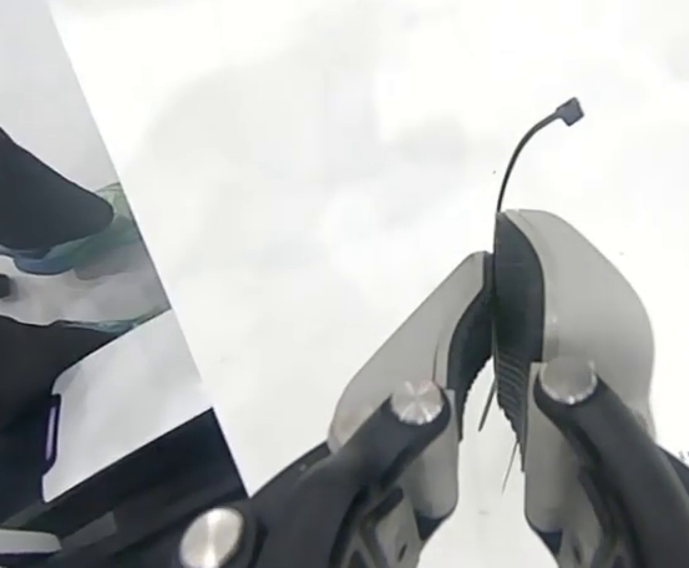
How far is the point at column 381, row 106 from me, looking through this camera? 30.7 cm.
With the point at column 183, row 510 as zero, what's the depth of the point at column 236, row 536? -56.8 cm.
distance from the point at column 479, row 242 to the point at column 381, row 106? 9.5 cm.
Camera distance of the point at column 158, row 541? 63.8 cm.
